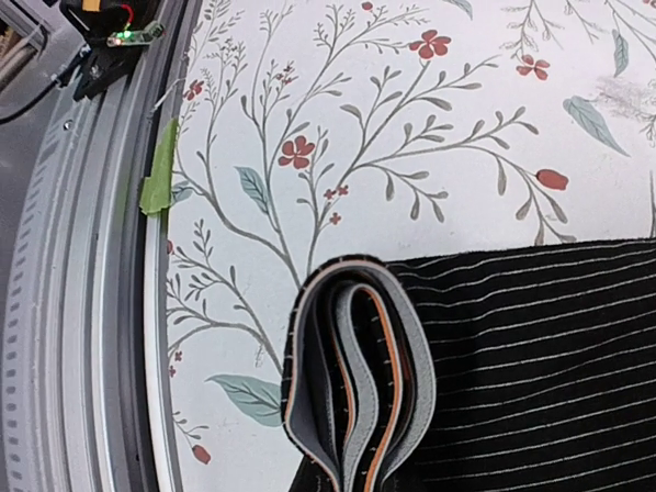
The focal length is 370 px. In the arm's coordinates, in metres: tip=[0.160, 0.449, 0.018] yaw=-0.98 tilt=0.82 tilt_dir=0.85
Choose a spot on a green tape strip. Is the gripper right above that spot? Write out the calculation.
Green tape strip: pixel (155, 202)
Spot straight below the gripper: (357, 452)
Error right in the image: about -0.116 m
Error up in the image: about 0.111 m
Image right, in the arm's axes = (cos(yaw), sin(yaw)) = (cos(-0.98), sin(-0.98)) = (0.557, -0.830)
Image up, in the arm's axes = (-sin(yaw), cos(yaw)) = (0.830, 0.557)
Move = error right * image right + error up * image up = -0.116 * (0.557, -0.830) + 0.111 * (0.830, 0.557) = (0.028, 0.158) m
Target = tip + move = (0.160, 0.449) + (0.028, 0.158) = (0.188, 0.607) m
Distance to move = sqrt(0.028^2 + 0.158^2) = 0.160 m
Lined up (within 0.02 m)? 0.160 >= 0.02, so no
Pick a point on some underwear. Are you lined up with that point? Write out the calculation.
Underwear: pixel (518, 387)
Spot straight below the gripper: (357, 452)
Error right in the image: about 0.044 m
Error up in the image: about 0.015 m
Image right, in the arm's axes = (cos(yaw), sin(yaw)) = (cos(-0.98), sin(-0.98)) = (0.557, -0.830)
Image up, in the arm's axes = (-sin(yaw), cos(yaw)) = (0.830, 0.557)
Move = error right * image right + error up * image up = 0.044 * (0.557, -0.830) + 0.015 * (0.830, 0.557) = (0.037, -0.028) m
Target = tip + move = (0.160, 0.449) + (0.037, -0.028) = (0.197, 0.421) m
Distance to move = sqrt(0.037^2 + (-0.028)^2) = 0.046 m
Lined up (within 0.02 m)? 0.046 >= 0.02, so no
